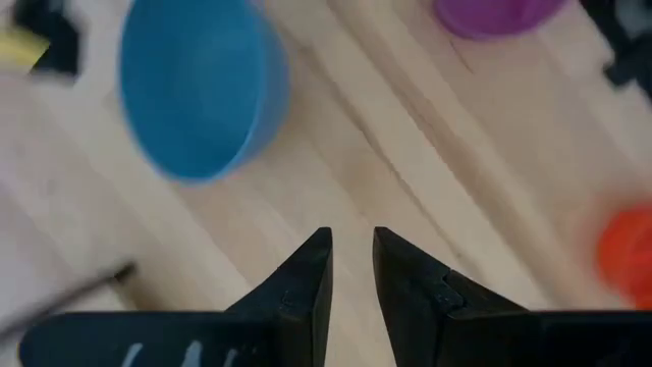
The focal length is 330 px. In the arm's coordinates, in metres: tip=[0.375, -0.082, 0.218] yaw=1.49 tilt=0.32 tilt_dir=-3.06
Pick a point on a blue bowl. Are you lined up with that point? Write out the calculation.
Blue bowl: at (205, 65)
Where the gripper would land: (351, 197)
Gap right in the picture ~ -0.122 m
Gap up in the picture ~ 0.114 m
Picture right, in the arm's axes = (cos(yaw), sin(yaw)) = (cos(1.49), sin(1.49)) = (0.081, 0.997)
Picture up, in the arm's axes = (-sin(yaw), cos(yaw)) = (-0.997, 0.081)
Move = gap right * picture right + gap up * picture up = -0.122 * (0.081, 0.997) + 0.114 * (-0.997, 0.081) = (-0.124, -0.112) m
Goal = tip + move = (0.375, -0.082) + (-0.124, -0.112) = (0.251, -0.194) m
Distance to move = sqrt((-0.124)**2 + (-0.112)**2) = 0.167 m
Lined up (within 0.02 m)? 0.167 >= 0.02, so no
